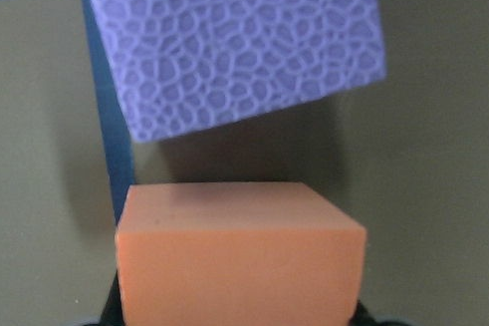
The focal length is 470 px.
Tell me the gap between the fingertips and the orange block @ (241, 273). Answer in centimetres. About 4.8 centimetres.
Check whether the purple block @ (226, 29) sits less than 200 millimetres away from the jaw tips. Yes.
